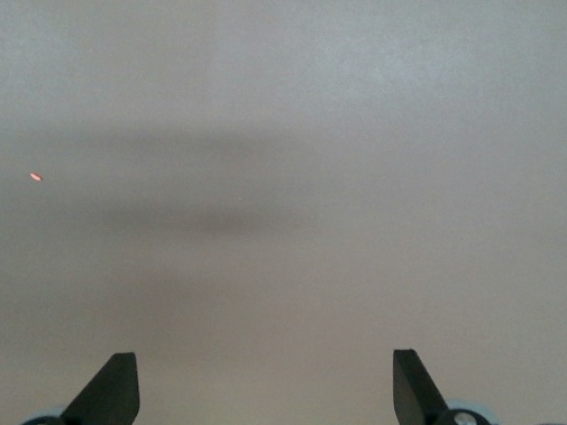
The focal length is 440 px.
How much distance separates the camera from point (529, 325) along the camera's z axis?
1.971ft

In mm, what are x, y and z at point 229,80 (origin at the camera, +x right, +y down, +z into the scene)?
(-65, -162, 527)

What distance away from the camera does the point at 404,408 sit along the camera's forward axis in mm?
139

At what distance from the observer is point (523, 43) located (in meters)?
0.502

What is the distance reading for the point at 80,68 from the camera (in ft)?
1.735

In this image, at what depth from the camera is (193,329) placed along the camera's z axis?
620 mm

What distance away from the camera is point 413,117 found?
0.530m

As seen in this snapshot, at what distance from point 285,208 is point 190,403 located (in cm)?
33.2

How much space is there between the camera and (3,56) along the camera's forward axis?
20.76 inches

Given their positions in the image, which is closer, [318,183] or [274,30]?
[274,30]

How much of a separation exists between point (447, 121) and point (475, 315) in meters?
0.273

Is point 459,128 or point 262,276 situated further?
point 262,276

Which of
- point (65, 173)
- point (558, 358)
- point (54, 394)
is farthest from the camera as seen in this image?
point (54, 394)

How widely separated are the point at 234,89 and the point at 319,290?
0.949ft

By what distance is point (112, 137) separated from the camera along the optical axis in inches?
21.67

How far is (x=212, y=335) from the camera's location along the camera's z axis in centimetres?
62.1

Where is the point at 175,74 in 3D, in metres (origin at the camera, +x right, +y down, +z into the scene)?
(-0.131, -0.168, 0.527)

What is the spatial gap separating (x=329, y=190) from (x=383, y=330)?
0.710ft

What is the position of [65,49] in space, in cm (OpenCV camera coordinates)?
(-26.4, -19.7, 52.3)

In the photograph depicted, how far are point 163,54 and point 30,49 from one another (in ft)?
0.530

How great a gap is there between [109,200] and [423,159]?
0.409m

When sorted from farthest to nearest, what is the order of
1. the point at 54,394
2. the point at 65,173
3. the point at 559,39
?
the point at 54,394
the point at 65,173
the point at 559,39

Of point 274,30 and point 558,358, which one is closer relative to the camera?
point 274,30
